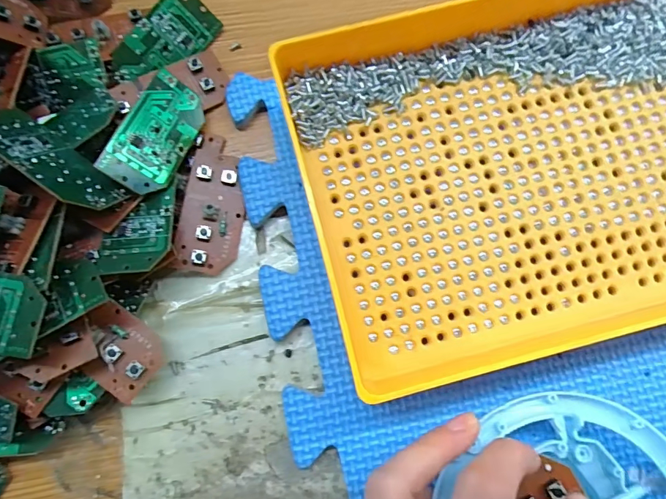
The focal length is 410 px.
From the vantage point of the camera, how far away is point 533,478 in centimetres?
16.1

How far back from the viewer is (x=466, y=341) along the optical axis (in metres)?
0.17

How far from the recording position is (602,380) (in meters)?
0.18

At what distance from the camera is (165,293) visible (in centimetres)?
19.7

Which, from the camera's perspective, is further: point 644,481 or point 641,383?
point 641,383

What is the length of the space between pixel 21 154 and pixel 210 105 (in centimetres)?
8.7

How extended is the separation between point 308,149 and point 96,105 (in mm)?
103

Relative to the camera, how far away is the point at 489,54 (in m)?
0.19

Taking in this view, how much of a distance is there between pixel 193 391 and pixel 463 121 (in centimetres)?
17.9

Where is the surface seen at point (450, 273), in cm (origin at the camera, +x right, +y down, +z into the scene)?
(5.1, 1.0, 17.9)

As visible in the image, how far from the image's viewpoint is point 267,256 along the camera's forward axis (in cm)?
20.0

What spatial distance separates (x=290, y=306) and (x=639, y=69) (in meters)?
0.20

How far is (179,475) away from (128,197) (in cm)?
12.7

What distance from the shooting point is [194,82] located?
0.698 feet

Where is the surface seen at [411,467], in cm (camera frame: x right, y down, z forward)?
(2.7, 7.4, 13.9)

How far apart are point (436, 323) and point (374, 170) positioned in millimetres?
74

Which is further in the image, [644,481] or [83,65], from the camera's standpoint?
[83,65]

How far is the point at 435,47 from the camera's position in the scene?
0.631 feet

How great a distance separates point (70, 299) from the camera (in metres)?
0.16

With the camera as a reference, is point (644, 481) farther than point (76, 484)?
No

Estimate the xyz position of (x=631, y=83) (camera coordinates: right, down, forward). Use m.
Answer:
(0.141, -0.078, 0.194)

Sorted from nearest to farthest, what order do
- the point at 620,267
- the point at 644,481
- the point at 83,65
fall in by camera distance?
the point at 644,481
the point at 620,267
the point at 83,65

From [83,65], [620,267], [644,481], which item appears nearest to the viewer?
[644,481]
